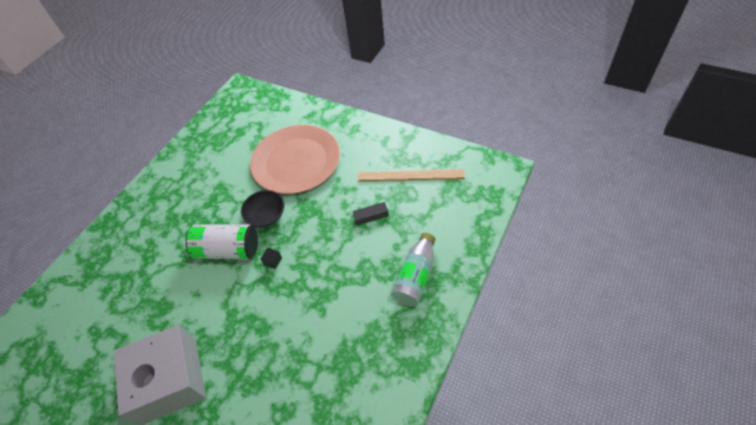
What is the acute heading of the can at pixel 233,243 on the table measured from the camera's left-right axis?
4°

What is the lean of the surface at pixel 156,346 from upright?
89°

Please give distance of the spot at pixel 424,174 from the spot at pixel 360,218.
0.177 m

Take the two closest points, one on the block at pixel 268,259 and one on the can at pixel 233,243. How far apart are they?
0.020 m

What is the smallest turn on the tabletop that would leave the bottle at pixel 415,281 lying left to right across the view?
68°

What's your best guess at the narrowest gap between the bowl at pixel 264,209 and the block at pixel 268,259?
0.049 m

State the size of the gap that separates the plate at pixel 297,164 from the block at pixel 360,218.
0.106 m

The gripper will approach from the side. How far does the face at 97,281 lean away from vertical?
90°

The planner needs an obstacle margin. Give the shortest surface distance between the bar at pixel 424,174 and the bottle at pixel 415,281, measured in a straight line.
0.154 m

